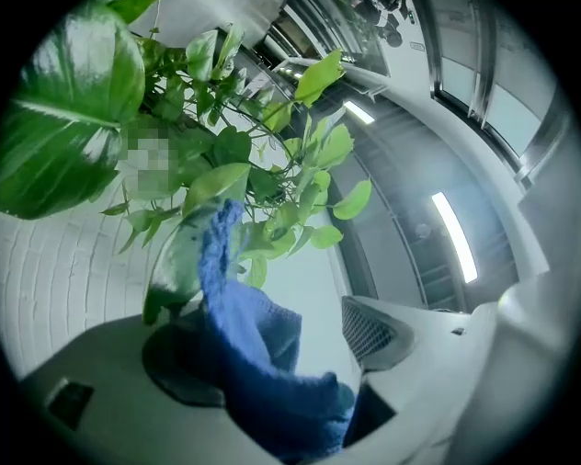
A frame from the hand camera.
Input: Let me know the depth of the surface at <400, 293>. [centimeters] Roughly is fine.
Output: Approximately 144 centimetres.
Input: How far off is the surface at <318, 132> from whoever took this picture? [centimeters] Roughly is fine.
Output: Approximately 35 centimetres.
Input: Judge whether the surface at <245, 108> lies more than 70 centimetres away from the camera. Answer yes or no.
Output: No.
Input: The surface at <249, 144> and the surface at <326, 164>: which is further from the camera?
Output: The surface at <249, 144>.
Input: How far away does the surface at <378, 162> sit from the point where this was shot? [centimeters] Roughly is fine.
Output: Approximately 219 centimetres.
Input: i need the depth for the surface at <193, 154>
[centimeters] Roughly is fine.
Output: Approximately 19 centimetres.
Input: Not the pixel distance, the real one: how far is the surface at <193, 154> from the surface at <400, 293>? [centimeters] Roughly is fine.
Output: Approximately 222 centimetres.
